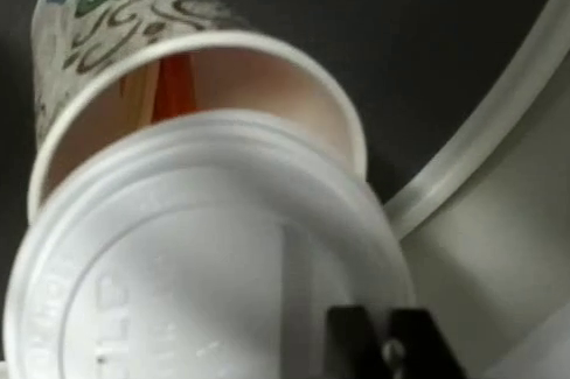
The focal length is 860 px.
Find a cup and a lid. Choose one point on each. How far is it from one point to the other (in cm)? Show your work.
Cup: at (124, 14), depth: about 21.7 cm
Lid: at (211, 232), depth: about 17.1 cm
Difference in the image plane: about 6.2 cm
Depth difference = 21.7 - 17.1 = 4.6 cm
Total distance = sqrt(difference in the image plane^2 + depth difference^2) = sqrt(6.2^2 + 4.6^2) = 7.7 cm
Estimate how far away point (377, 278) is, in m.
0.18
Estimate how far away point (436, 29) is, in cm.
33.9
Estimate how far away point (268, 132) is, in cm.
16.9
